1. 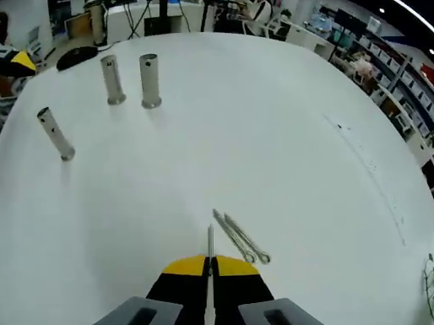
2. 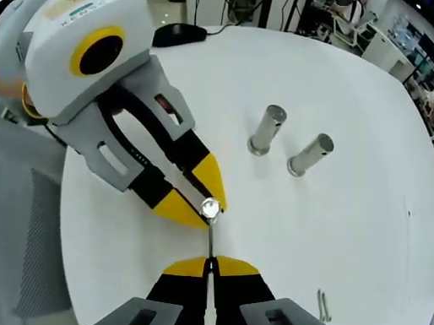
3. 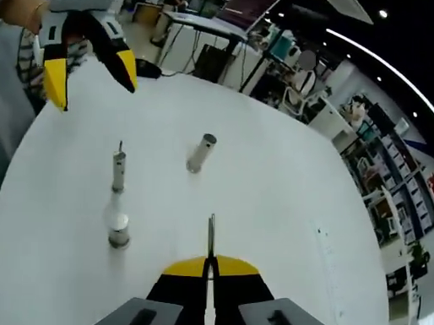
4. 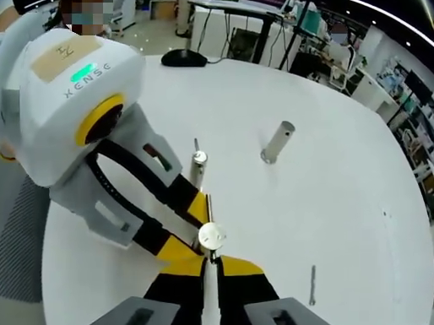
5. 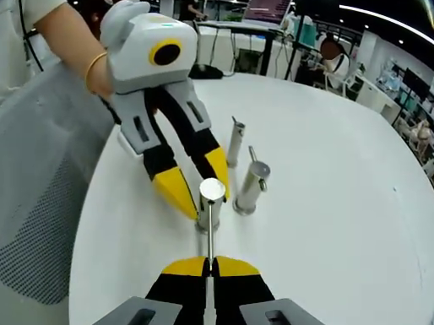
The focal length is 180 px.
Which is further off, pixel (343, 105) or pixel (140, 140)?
Pixel (343, 105) sits farther back.
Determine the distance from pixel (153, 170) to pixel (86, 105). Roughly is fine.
It comes to 224mm.
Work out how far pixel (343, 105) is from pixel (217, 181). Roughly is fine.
I'd say 686mm.
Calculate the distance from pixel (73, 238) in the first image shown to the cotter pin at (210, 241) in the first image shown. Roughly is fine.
They're about 114mm apart.
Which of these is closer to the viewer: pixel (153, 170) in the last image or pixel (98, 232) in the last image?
Pixel (153, 170) in the last image is nearer.
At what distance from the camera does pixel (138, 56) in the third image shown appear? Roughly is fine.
The camera is 2179mm from pixel (138, 56) in the third image shown.
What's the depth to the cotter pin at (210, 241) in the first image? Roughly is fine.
That's 125mm.
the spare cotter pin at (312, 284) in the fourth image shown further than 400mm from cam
no
